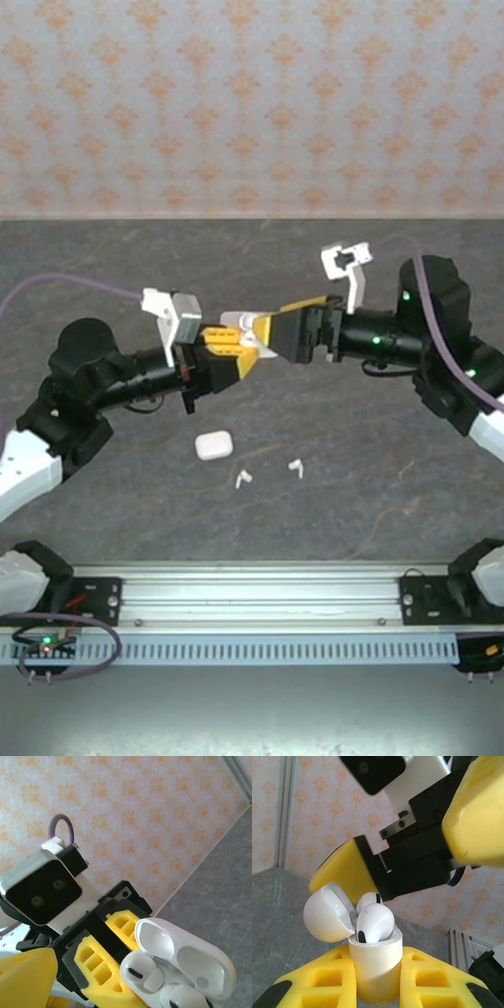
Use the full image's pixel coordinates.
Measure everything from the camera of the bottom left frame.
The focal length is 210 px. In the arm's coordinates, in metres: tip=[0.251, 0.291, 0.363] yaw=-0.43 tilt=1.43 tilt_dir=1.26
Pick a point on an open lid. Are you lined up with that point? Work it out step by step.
Open lid: at (196, 958)
Spot straight below the gripper: (178, 970)
Offset right in the image ≈ 0.010 m
Offset up in the image ≈ 0.002 m
Image right, in the arm's axes = (cos(yaw), sin(yaw)) = (cos(-0.43), sin(-0.43)) = (0.909, -0.417)
Image up, in the arm's axes = (-sin(yaw), cos(yaw)) = (0.417, 0.909)
Move = offset right × image right + offset up × image up = 0.010 × (0.909, -0.417) + 0.002 × (0.417, 0.909) = (0.010, -0.002) m
New position = tip + move = (0.251, 0.291) + (0.010, -0.002) = (0.261, 0.289) m
Length of the move = √(0.010² + (-0.002)²) = 0.010 m
Lined up (within 0.02 m)? 0.010 < 0.02, so yes
